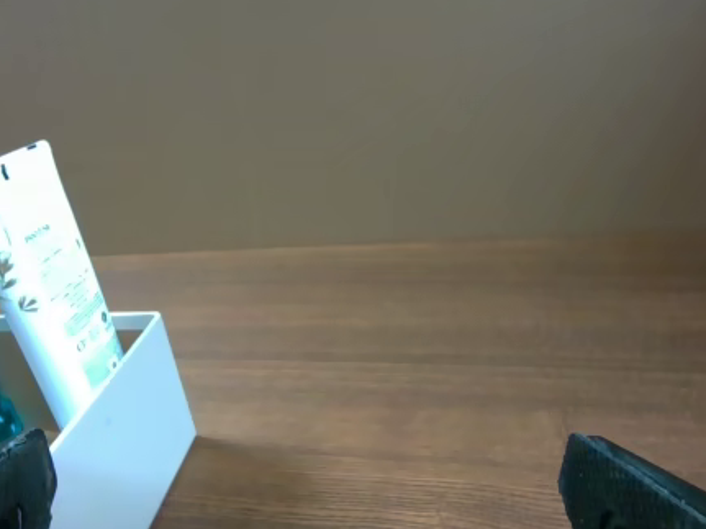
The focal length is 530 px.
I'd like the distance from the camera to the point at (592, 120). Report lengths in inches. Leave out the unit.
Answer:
21.1
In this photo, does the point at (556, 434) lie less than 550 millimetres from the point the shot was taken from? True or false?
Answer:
True
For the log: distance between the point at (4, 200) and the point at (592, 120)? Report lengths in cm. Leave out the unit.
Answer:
50.8
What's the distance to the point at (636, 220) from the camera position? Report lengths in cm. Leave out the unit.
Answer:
58.0
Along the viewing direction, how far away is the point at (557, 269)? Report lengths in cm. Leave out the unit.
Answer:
53.7
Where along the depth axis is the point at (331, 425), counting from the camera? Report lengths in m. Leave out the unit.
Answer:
0.371
